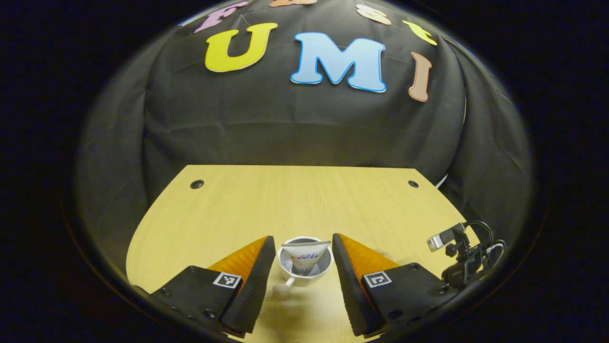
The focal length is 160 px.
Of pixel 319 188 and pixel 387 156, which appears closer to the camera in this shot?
pixel 319 188

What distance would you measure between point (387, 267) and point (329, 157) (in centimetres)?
62.4

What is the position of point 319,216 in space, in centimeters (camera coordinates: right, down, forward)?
(4.3, 13.9, 41.3)

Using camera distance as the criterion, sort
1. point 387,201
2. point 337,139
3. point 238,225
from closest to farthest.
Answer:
point 238,225, point 387,201, point 337,139

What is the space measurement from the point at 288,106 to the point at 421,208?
0.696 meters

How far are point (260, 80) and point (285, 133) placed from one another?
0.274 m

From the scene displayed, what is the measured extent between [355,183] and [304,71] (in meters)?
0.543

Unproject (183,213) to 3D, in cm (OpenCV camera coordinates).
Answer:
(-37.8, 14.4, 34.2)

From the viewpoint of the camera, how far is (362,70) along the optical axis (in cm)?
44.3

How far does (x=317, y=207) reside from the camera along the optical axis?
444mm

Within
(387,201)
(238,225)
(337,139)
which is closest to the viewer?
(238,225)

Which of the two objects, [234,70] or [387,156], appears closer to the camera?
[234,70]

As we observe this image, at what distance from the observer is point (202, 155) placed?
61.5cm

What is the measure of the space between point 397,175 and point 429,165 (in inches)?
14.81

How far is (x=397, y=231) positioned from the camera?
356 millimetres

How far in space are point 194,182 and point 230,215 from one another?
0.890ft

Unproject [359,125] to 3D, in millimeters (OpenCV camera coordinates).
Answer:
(238, -233, 593)

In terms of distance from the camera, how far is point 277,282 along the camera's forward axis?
0.230m

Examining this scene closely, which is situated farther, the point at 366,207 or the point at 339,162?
the point at 339,162

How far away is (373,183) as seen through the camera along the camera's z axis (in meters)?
0.580

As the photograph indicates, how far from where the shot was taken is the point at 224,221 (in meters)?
0.356

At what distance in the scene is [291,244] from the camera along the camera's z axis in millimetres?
149

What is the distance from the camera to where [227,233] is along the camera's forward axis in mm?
322
